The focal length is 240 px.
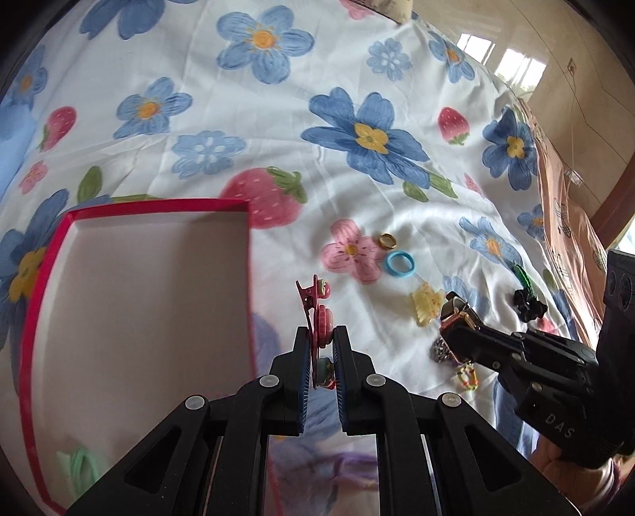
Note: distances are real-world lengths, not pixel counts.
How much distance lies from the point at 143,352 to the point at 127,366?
17mm

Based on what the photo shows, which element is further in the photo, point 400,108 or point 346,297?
point 400,108

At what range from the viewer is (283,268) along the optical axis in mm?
225

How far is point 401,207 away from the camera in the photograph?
31.9cm

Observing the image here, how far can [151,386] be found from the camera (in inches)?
4.72

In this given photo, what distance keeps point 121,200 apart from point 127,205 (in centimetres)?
8.9

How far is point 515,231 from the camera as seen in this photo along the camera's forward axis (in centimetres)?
53.8

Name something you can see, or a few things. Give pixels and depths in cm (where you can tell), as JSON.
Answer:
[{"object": "red box", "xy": [250, 278]}, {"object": "pink hair clip", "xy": [316, 313], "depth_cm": 11.5}]

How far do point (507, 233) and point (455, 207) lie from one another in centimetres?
17.2

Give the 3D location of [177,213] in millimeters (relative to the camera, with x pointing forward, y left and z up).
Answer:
(190, 130, 53)

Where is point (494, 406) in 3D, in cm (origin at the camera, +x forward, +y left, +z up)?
(17.2, -17.4, -13.5)

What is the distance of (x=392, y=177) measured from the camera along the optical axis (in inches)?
14.94

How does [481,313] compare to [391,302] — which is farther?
[481,313]

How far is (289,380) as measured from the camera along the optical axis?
0.084 m

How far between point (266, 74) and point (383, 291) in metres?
0.397

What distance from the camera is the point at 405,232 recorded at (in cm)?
29.3

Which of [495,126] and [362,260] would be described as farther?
[495,126]

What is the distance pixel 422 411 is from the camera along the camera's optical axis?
0.067 metres
